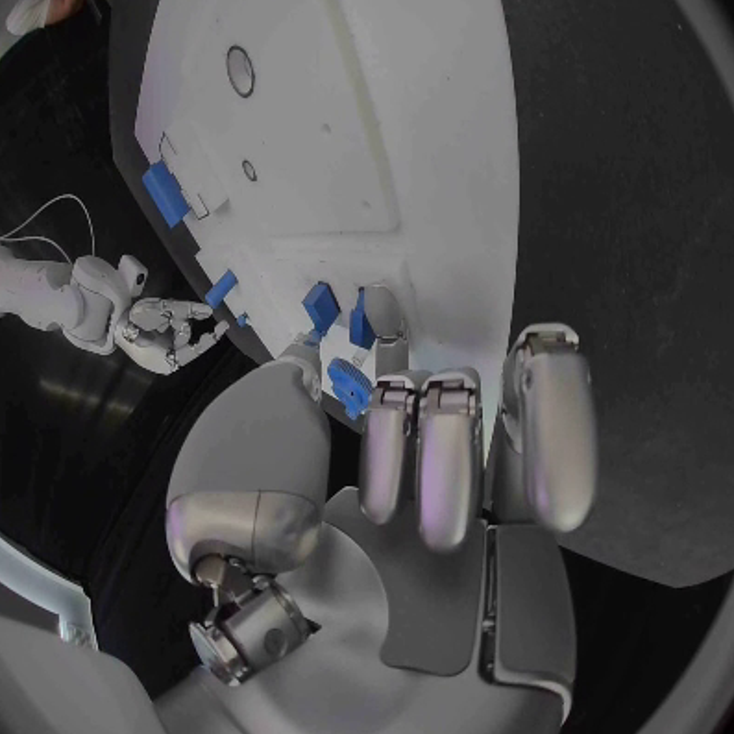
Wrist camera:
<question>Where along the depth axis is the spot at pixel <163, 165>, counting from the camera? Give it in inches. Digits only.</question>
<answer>6.5</answer>
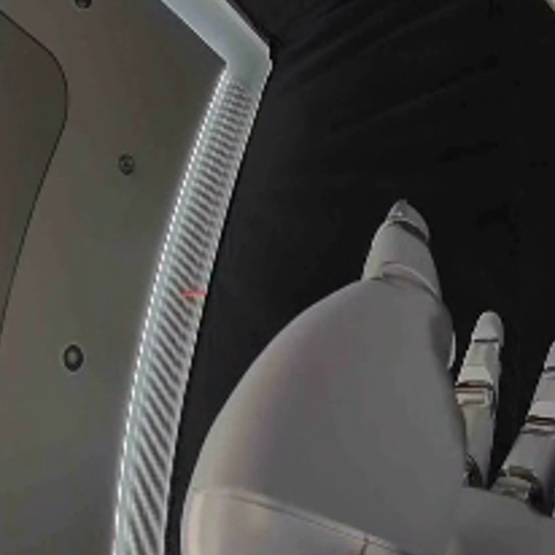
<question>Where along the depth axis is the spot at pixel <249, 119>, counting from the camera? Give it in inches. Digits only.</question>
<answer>67.8</answer>
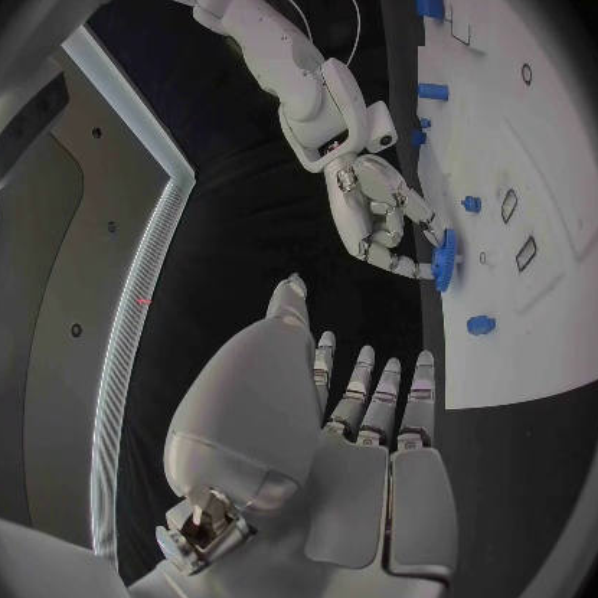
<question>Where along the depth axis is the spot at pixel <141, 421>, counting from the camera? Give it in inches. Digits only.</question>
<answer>33.2</answer>
